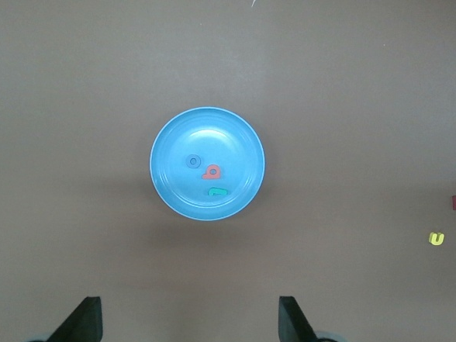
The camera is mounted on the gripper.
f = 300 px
Input: Please estimate how far the blue plate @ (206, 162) lies ahead of the gripper tips along its pointing axis. Report lengths in inches. Leave out the unit.
Output: 14.9
Input: From the end effector's own viewpoint, up or down to point at the blue plate?
Output: up
